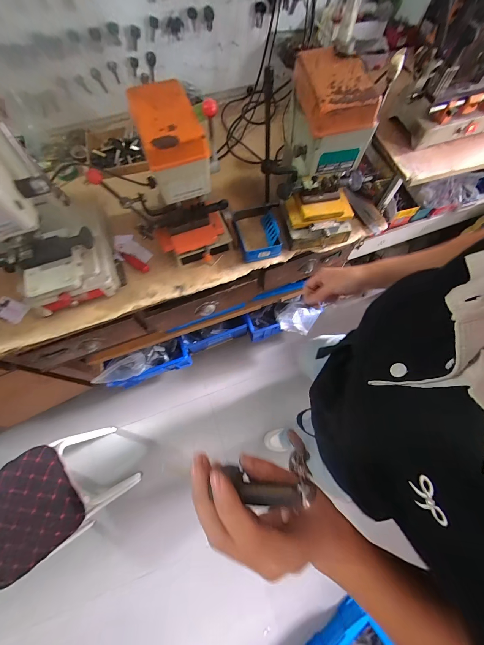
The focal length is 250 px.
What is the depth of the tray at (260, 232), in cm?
69.9
